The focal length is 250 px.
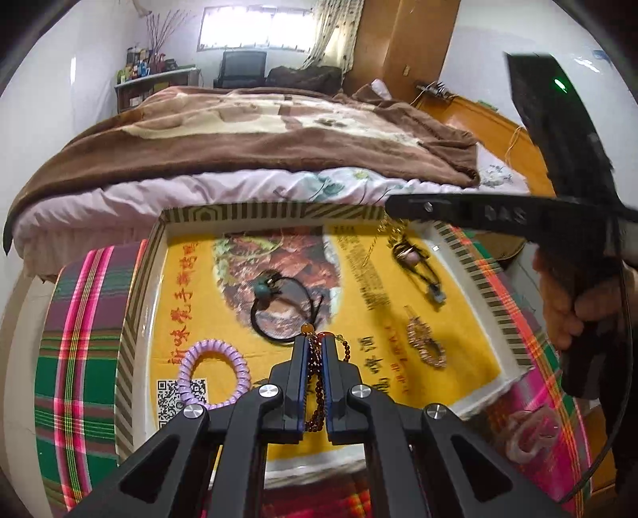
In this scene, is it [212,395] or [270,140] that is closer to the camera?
[212,395]

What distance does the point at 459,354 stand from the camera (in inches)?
7.50

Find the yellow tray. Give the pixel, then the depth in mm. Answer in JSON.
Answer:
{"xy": [470, 327], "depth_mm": 215}

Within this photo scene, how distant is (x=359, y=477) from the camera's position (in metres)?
0.119

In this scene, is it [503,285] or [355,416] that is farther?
[503,285]

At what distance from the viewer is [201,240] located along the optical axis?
0.744 feet

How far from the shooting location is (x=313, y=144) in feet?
2.020

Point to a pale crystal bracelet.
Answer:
(424, 345)

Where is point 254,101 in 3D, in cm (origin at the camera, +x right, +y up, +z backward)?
(-28.9, 83.4, -89.9)

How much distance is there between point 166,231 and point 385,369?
0.237m

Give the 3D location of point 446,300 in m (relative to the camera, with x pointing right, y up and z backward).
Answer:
(0.137, -0.023, -0.233)

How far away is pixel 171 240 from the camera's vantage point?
0.715ft

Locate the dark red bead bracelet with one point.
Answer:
(314, 383)

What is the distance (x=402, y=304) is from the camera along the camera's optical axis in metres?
0.217

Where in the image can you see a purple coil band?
(213, 373)

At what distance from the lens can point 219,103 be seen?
76.6 cm

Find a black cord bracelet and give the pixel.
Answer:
(278,315)

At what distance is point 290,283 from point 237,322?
0.188 ft

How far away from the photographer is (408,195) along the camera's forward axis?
0.150m

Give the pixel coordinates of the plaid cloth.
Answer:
(75, 359)

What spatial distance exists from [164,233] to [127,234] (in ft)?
0.865

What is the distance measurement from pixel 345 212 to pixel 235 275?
13.7 centimetres
